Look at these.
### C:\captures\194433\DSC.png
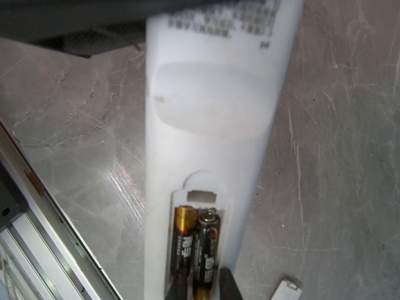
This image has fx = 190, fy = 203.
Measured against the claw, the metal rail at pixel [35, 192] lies left.
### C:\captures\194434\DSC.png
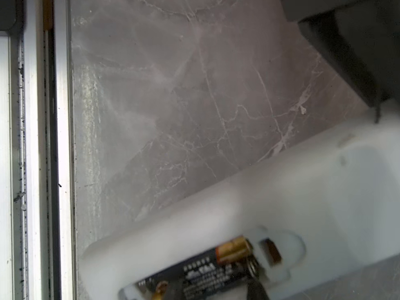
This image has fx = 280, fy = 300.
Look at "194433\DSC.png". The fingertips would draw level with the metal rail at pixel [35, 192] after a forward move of 0.14 m.
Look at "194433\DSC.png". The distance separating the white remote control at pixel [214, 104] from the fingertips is 0.08 m.
